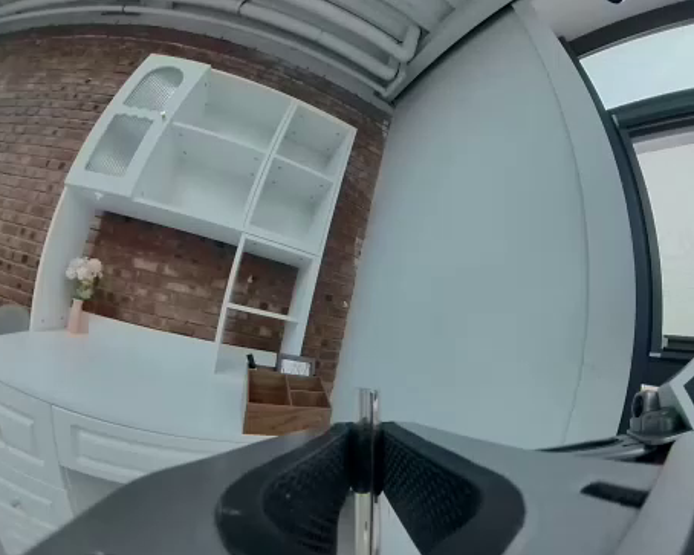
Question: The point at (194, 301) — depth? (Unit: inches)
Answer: The distance from the camera to the point at (194, 301) is 37in.

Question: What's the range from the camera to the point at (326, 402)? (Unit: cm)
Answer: The distance between the lens and the point at (326, 402) is 50cm.

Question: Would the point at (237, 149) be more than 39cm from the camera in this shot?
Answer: yes

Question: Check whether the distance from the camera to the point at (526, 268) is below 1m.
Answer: yes

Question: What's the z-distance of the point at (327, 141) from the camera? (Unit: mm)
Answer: The point at (327, 141) has a depth from the camera of 1109mm.

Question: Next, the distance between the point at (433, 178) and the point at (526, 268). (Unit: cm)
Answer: Going straight from the point at (433, 178) to the point at (526, 268) covers 63cm.

